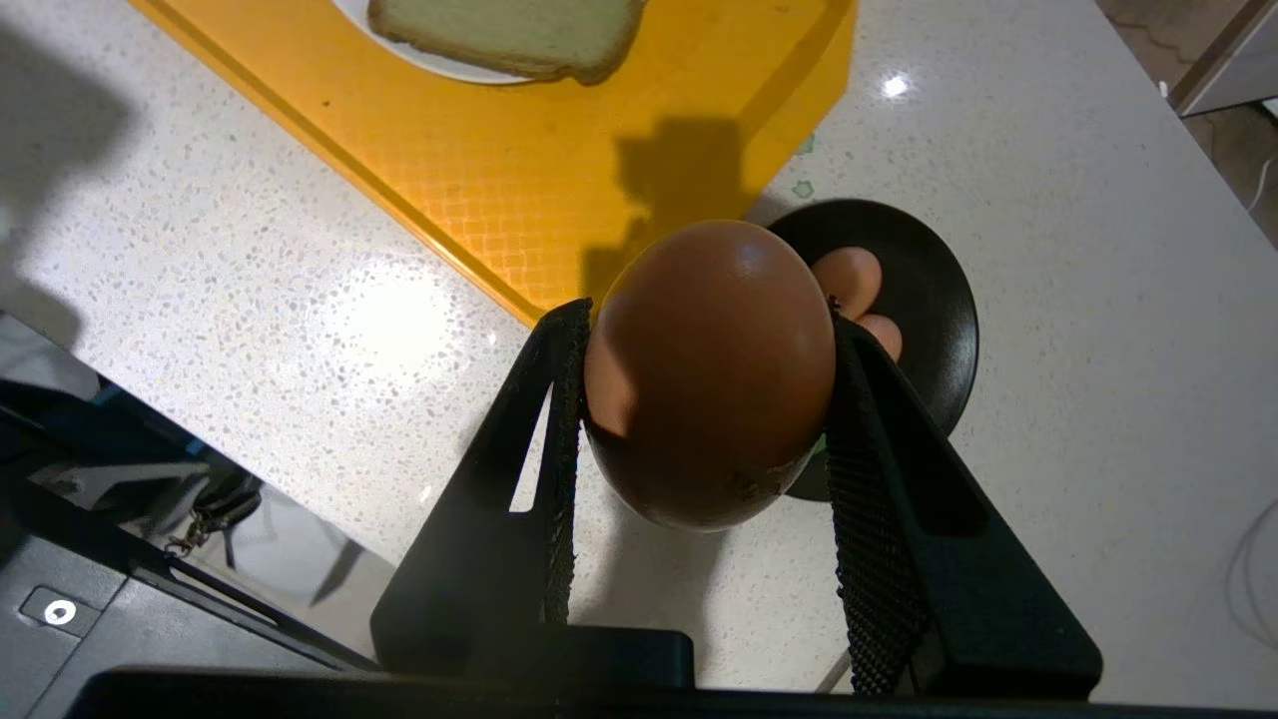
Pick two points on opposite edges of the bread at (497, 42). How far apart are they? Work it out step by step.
Actual span ≈ 11.8 cm
Opposite edges: (406, 42), (630, 42)
Span in pixels = 630 - 406 = 224 px
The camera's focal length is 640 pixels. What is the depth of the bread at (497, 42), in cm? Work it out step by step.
Distance = focal length * actual span / span in pixels = 640 * 11.8 / 224 = 33.7 cm
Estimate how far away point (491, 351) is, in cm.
39.6
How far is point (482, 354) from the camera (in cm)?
39.5
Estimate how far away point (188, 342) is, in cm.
36.1
